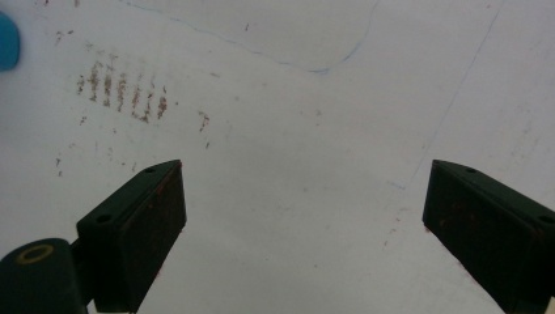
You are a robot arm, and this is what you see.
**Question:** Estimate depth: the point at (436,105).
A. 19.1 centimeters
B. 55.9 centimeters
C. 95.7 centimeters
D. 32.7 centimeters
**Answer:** A

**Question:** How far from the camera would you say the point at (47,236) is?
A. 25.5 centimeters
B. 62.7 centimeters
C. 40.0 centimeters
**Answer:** A

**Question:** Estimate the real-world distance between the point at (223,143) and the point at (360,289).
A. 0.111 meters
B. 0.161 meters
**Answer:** B

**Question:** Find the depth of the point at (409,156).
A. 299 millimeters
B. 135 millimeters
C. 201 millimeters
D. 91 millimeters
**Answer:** C

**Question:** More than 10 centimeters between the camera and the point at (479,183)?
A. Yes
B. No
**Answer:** B

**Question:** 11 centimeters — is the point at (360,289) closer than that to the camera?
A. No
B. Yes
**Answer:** A

